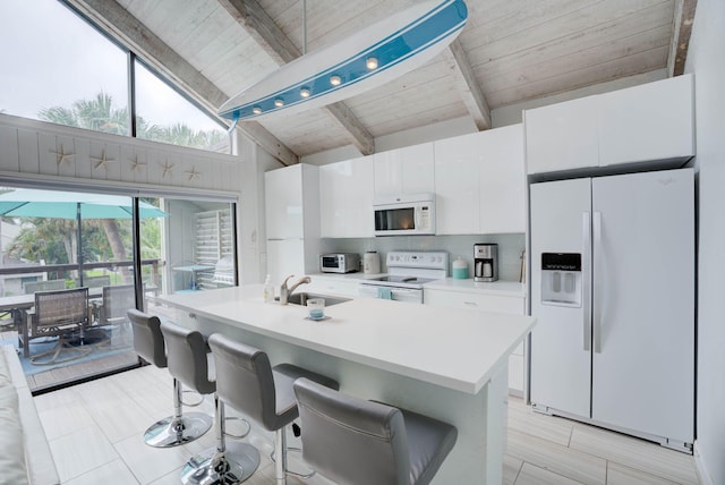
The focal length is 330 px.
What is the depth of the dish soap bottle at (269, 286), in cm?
230.3
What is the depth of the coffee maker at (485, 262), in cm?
320.1
